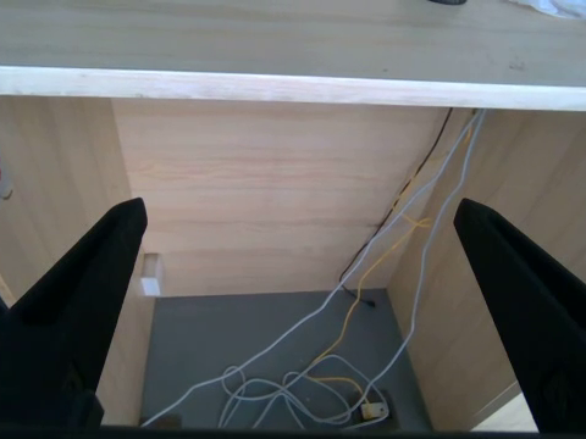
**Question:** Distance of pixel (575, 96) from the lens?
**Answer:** In this image, the depth of pixel (575, 96) is roughly 31.4 centimetres.

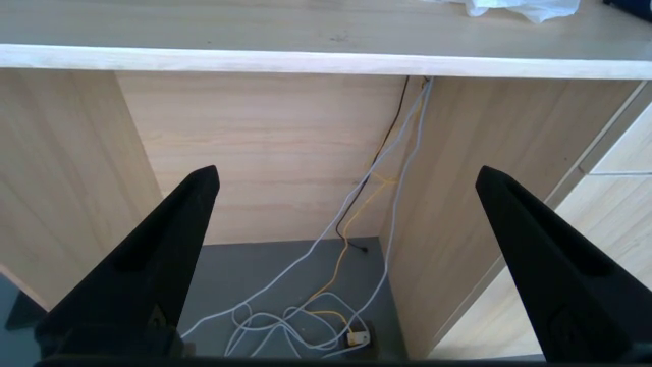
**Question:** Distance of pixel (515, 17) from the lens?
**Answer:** In this image, the depth of pixel (515, 17) is roughly 39.2 centimetres.

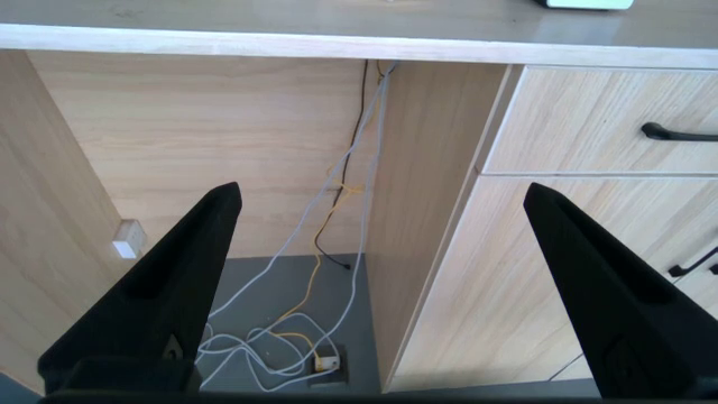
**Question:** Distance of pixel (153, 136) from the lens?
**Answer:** In this image, the depth of pixel (153, 136) is roughly 90.6 centimetres.

